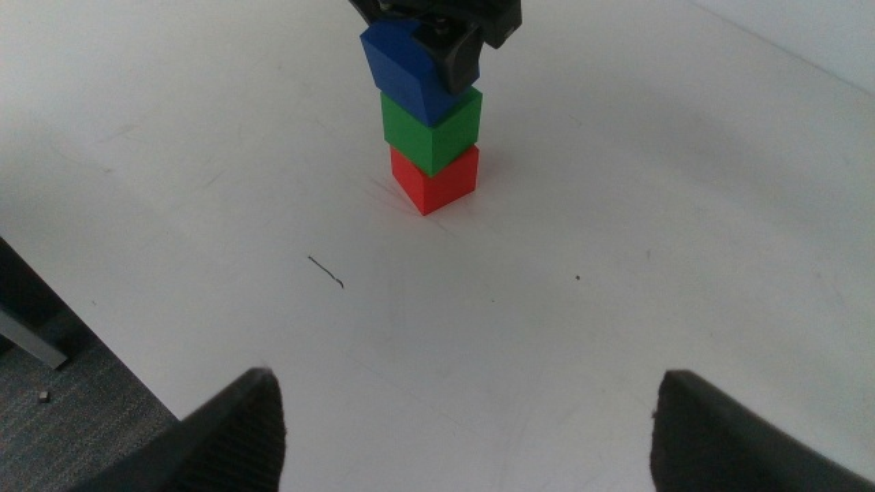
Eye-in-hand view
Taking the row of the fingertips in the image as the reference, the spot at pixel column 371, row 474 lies below it.
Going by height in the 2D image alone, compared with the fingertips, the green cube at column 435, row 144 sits higher.
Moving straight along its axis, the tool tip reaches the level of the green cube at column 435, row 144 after 30.9 centimeters.
